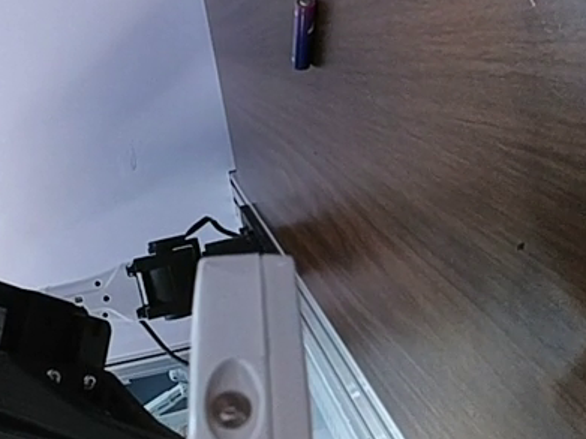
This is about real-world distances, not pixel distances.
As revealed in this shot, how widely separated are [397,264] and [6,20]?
2.096 feet

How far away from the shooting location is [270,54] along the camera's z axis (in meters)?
0.352

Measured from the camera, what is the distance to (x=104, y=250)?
0.735 m

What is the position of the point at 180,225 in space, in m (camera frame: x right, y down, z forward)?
(-0.169, 0.009, 0.752)

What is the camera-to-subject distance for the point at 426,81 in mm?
161

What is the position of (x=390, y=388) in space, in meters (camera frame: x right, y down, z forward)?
(0.055, 0.093, 0.268)

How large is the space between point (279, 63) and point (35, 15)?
1.507 feet

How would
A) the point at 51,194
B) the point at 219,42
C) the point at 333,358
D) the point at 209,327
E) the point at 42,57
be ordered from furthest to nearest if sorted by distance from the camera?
the point at 51,194 > the point at 42,57 > the point at 219,42 > the point at 333,358 > the point at 209,327

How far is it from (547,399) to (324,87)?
189 millimetres

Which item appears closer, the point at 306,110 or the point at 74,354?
the point at 74,354

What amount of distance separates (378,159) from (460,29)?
9.0cm

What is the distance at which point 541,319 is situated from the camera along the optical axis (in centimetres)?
12.9

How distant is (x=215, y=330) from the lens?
0.211ft

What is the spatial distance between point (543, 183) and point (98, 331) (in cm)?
18.6

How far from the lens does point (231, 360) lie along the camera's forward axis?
62mm

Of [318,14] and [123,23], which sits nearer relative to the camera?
[318,14]

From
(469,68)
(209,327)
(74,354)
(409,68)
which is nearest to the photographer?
(209,327)

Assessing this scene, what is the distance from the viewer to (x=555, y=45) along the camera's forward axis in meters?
0.100

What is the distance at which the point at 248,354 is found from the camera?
63 millimetres

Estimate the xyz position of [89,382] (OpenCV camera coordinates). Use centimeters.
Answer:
(-8.4, 6.9, 19.3)

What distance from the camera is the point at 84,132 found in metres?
0.667

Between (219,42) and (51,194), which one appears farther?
(51,194)
